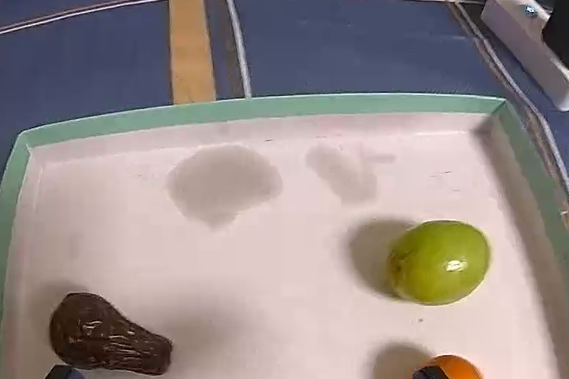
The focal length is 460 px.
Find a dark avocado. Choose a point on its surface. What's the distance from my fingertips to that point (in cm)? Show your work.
Where the fingertips would meet: pixel (247, 373), depth ≈ 12.9 cm
Dark avocado: pixel (105, 336), depth ≈ 17.9 cm
Ahead = object depth - fingertip depth = 17.9 - 12.9 = 5.0 cm
Right of the fingertips ≈ -5.8 cm
Down from the fingertips ≈ 0.0 cm
Total distance = sqrt(ahead^2 + right^2 + down^2) = sqrt(5.0^2 + (-5.8)^2 + 0.0^2) = 7.7 cm
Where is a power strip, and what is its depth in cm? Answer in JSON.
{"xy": [541, 57], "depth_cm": 27.4}
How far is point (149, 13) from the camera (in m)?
0.311
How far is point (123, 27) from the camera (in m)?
0.304
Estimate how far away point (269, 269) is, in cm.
22.1
